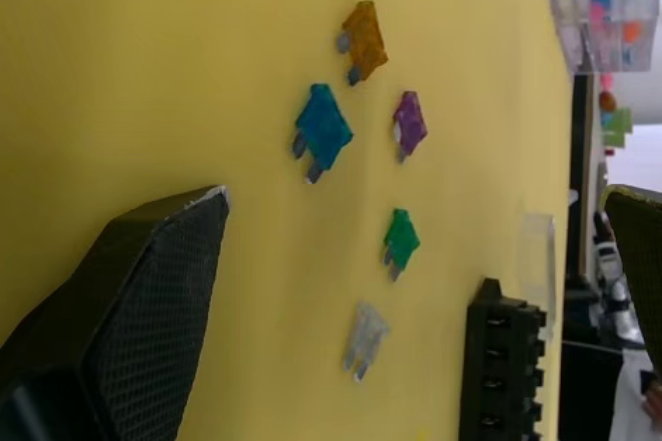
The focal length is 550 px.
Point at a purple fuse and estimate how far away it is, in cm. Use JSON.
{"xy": [409, 129], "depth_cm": 18.5}
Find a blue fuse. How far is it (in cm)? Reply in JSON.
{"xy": [322, 134], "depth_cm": 13.3}
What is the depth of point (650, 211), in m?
0.085
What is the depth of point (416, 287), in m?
0.200
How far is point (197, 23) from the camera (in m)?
0.095
